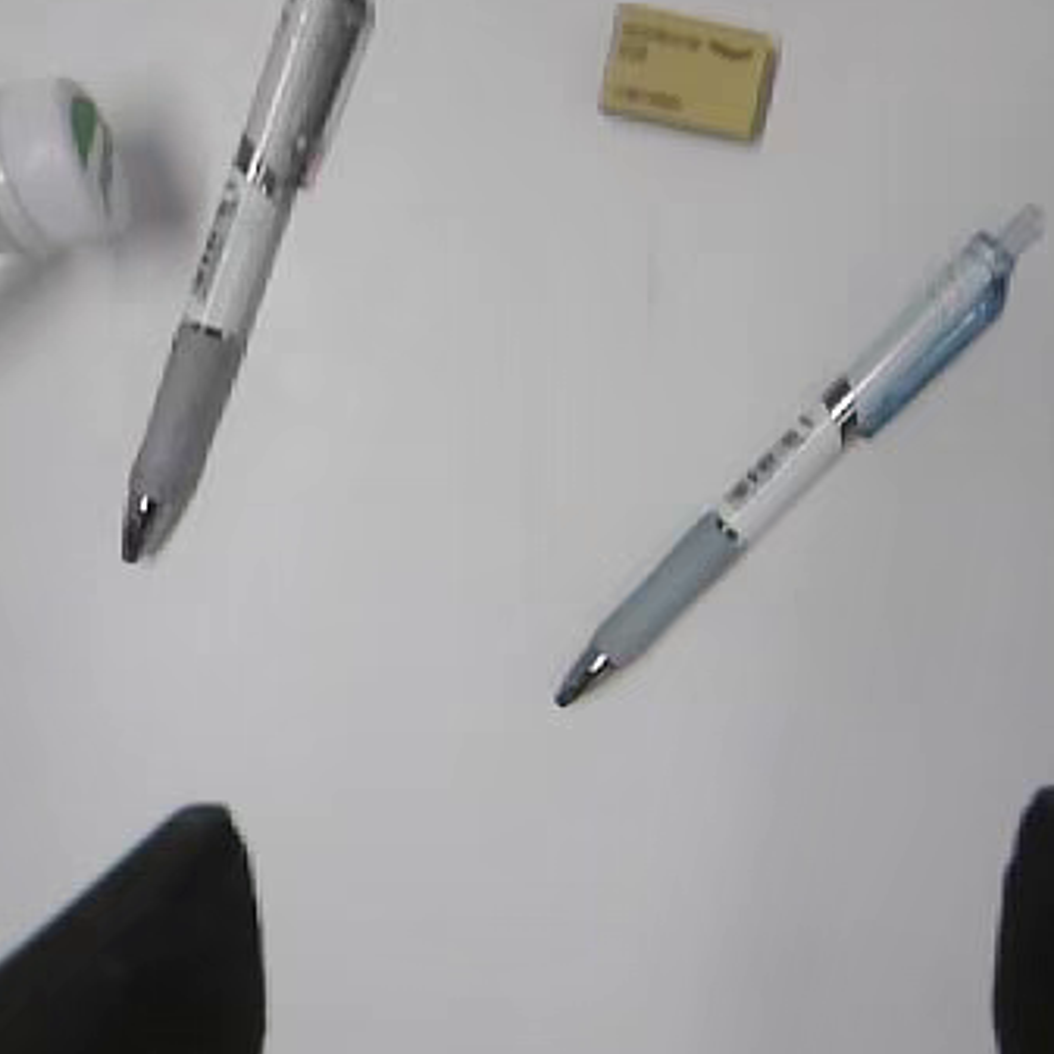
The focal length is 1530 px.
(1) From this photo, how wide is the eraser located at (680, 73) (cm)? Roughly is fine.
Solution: about 2 centimeters
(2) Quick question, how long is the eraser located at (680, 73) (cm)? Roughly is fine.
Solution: about 3 centimeters
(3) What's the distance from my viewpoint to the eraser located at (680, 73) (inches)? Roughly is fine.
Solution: about 12 inches
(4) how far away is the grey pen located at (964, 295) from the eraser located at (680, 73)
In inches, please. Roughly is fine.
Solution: about 3 inches
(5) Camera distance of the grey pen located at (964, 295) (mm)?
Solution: about 319 millimeters
